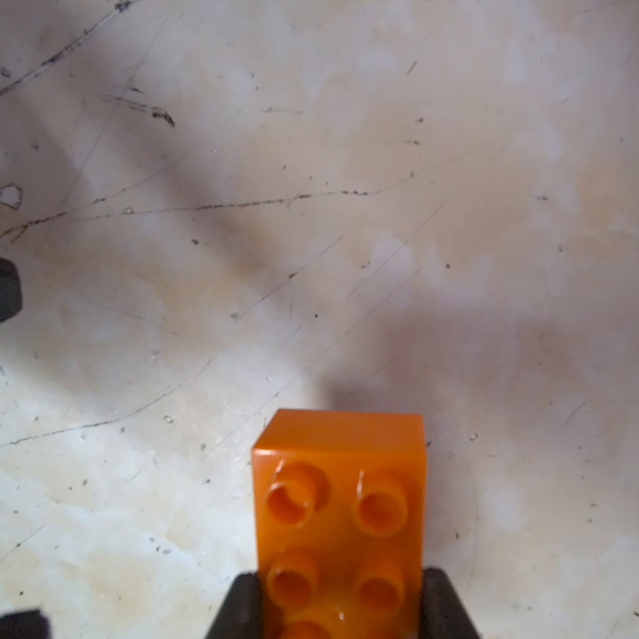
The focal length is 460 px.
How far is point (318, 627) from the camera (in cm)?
8.3
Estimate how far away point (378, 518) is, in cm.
8.3
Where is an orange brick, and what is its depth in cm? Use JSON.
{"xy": [338, 465], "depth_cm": 8.3}
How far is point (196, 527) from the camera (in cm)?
15.2
